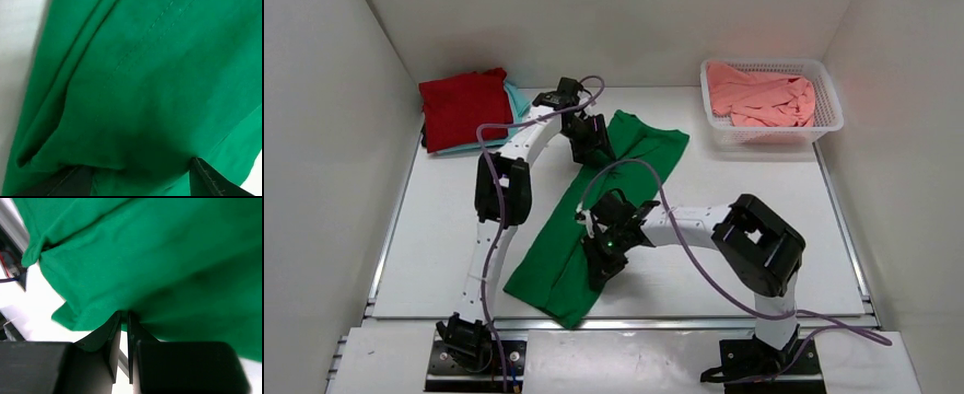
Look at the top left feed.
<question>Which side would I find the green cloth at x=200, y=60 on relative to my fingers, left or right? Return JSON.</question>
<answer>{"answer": "right"}</answer>
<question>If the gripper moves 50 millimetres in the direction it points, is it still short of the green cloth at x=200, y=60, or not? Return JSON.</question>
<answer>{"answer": false}</answer>
